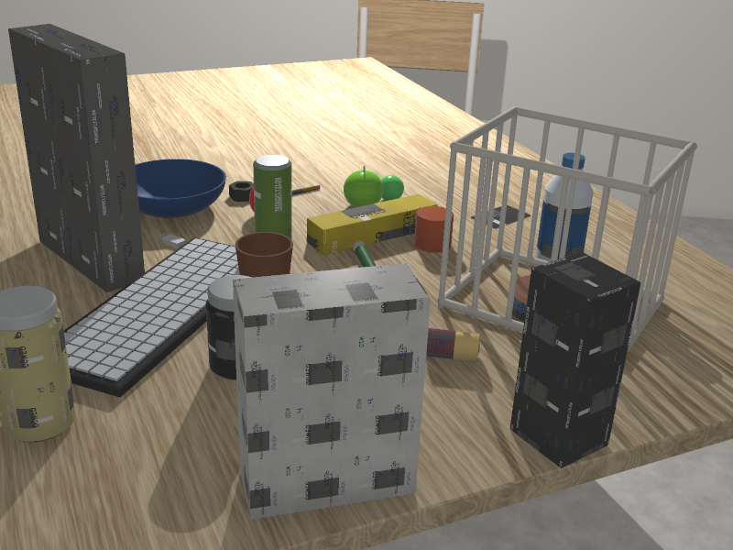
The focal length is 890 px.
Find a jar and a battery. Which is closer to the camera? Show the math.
Jar: pixel (33, 366), depth ≈ 84.0 cm
Battery: pixel (453, 345), depth ≈ 102.5 cm
Compare the depths: 84.0 < 102.5
Closer: jar
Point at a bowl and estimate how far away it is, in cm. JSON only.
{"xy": [177, 185], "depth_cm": 145.3}
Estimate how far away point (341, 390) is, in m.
0.759
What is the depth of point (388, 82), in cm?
210.5
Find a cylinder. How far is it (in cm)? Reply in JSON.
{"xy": [431, 228], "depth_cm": 127.9}
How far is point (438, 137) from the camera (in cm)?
176.0
